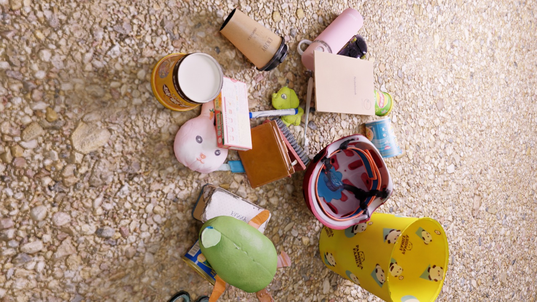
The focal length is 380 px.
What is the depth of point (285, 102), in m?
0.928
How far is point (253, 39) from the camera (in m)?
0.801
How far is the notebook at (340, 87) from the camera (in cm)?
96.7
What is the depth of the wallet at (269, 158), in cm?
86.8
